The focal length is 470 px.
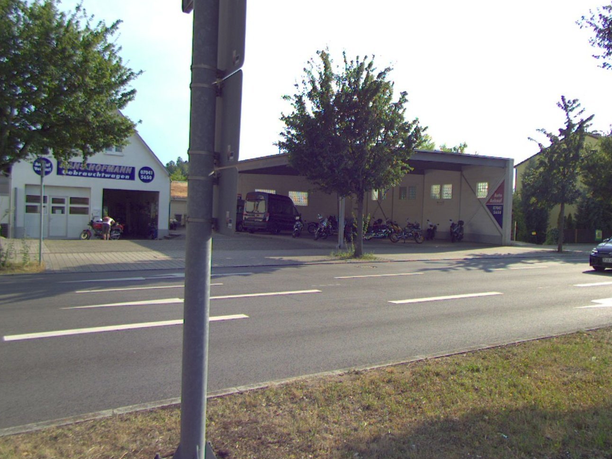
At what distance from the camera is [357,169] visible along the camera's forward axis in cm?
1805

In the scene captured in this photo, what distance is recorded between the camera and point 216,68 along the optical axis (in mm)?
2415

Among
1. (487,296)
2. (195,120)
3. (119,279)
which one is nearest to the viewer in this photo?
(195,120)

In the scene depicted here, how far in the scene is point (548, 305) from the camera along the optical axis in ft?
27.5

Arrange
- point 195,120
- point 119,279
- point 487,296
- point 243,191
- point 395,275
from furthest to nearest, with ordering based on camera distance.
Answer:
point 243,191 → point 395,275 → point 119,279 → point 487,296 → point 195,120

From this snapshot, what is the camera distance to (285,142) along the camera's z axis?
56.9 feet

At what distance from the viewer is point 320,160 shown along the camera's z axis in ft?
54.9

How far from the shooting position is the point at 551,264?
669 inches

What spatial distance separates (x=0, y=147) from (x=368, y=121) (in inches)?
458

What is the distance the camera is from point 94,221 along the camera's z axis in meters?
24.7

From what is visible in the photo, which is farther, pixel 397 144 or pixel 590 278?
pixel 397 144

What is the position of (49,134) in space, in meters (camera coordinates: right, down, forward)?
(-7.28, -2.58, 13.15)

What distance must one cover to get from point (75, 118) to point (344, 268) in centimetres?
854

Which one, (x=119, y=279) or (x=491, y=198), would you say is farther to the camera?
(x=491, y=198)

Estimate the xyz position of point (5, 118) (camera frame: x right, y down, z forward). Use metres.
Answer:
(-7.69, -2.73, 11.85)

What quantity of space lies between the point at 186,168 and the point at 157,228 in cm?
2657

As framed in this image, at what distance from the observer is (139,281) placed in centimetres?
1052

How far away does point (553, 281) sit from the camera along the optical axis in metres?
12.0

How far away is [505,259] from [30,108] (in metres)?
16.7

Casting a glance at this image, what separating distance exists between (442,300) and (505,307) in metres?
1.21

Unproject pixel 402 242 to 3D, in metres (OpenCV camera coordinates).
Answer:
(5.41, 0.68, 26.15)

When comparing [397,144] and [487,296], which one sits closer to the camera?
[487,296]

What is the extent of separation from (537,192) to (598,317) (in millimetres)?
19564
